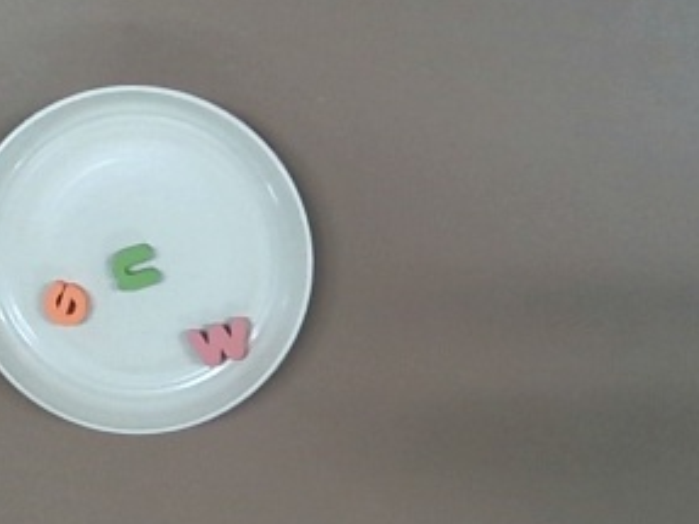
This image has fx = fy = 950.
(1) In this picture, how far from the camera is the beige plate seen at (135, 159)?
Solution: 52.5 cm
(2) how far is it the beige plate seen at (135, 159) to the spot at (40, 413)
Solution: 16.5 cm
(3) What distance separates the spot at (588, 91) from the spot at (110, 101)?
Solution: 26.9 cm
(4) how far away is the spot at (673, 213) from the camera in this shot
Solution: 57.5 cm
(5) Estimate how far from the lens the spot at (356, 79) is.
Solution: 53.9 cm
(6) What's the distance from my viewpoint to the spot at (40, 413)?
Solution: 55.1 cm
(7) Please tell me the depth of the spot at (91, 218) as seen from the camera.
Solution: 52.8 cm
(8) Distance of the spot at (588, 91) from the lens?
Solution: 55.6 cm
